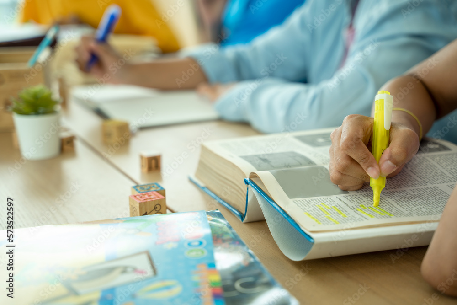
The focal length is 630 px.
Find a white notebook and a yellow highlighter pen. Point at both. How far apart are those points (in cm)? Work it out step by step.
White notebook: at (145, 105), depth ≈ 116.3 cm
Yellow highlighter pen: at (380, 137), depth ≈ 62.7 cm
Difference in the image plane ≈ 31.4 cm
Depth difference = 116.3 − 62.7 = 53.6 cm
Straight-line distance = √(difference in the image plane² + depth difference²) = √(31.4² + 53.6²) = 62.1 cm
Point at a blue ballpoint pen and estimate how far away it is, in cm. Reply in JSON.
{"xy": [105, 29], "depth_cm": 121.7}
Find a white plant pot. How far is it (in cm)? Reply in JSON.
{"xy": [38, 135], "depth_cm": 86.7}
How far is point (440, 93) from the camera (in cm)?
77.0
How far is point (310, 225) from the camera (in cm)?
58.1
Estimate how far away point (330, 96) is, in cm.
93.9
